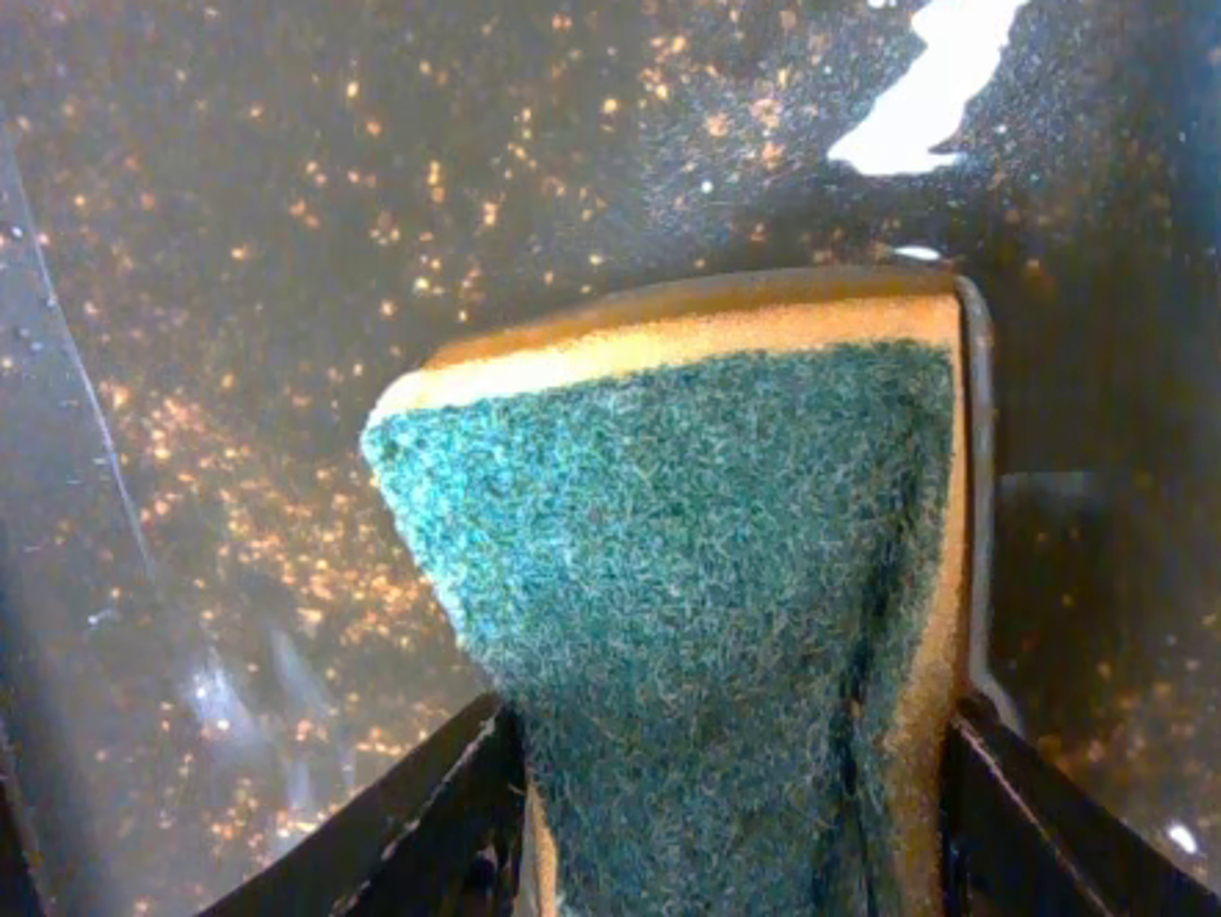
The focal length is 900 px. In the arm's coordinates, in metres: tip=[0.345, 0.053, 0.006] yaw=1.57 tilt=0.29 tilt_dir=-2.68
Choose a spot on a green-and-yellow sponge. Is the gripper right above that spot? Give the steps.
Green-and-yellow sponge: at (672, 531)
Spot straight below the gripper: (719, 745)
Gap right in the picture ≈ -0.003 m
Gap up in the picture ≈ 0.026 m
Picture right, in the arm's axes = (cos(yaw), sin(yaw)) = (cos(1.57), sin(1.57)) = (0.001, 1.000)
Picture up, in the arm's axes = (-sin(yaw), cos(yaw)) = (-1.000, 0.001)
Move = gap right × picture right + gap up × picture up = -0.003 × (0.001, 1.000) + 0.026 × (-1.000, 0.001) = (-0.026, -0.003) m
Target = tip + move = (0.345, 0.053) + (-0.026, -0.003) = (0.319, 0.050) m
Length of the move = √((-0.026)² + (-0.003)²) = 0.026 m
Lined up (within 0.02 m)? 0.026 ≥ 0.02, so no
